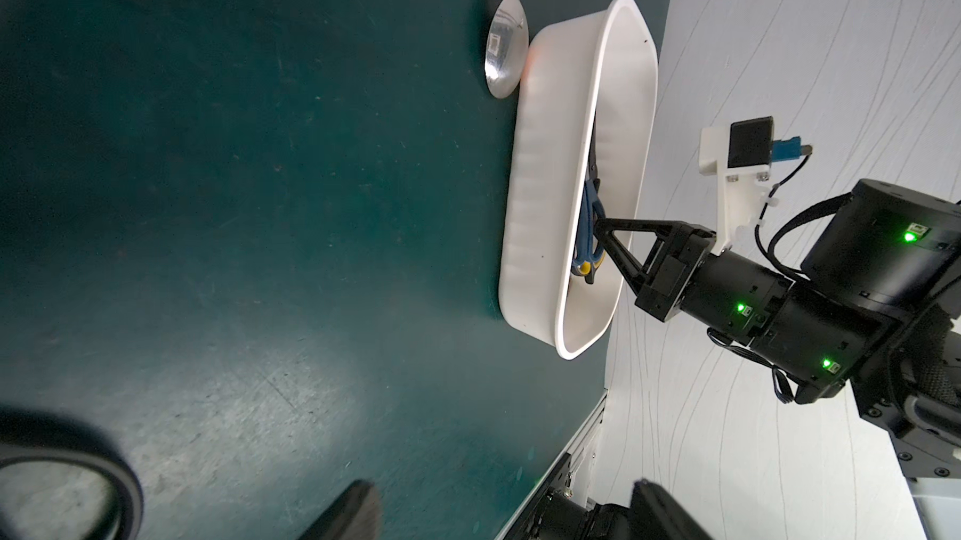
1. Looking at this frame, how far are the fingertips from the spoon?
Around 24.2 cm.
